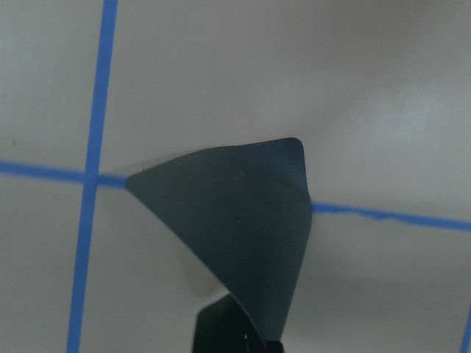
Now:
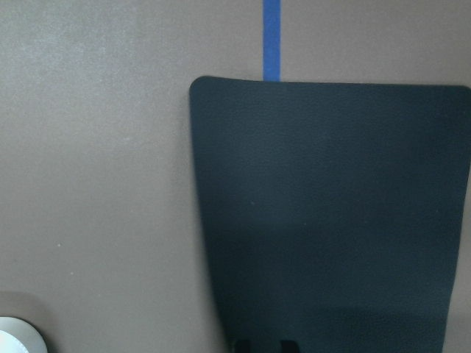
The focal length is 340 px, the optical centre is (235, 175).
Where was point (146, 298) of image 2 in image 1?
out of view
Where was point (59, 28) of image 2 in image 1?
out of view
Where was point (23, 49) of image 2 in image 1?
out of view
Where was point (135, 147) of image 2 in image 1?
out of view
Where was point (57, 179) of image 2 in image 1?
out of view
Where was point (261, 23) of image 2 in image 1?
[66, 327]
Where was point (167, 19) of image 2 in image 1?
out of view
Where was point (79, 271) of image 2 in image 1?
out of view
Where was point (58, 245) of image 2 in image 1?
out of view
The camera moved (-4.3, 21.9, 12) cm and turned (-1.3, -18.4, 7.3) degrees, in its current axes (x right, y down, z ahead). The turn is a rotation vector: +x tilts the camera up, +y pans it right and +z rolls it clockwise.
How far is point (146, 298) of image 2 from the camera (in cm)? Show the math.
Same point in image 1: out of view, so can't triangulate
Depth ≈ 23.0 cm
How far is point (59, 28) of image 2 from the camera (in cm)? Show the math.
Same point in image 1: out of view, so can't triangulate
Depth ≈ 20.2 cm
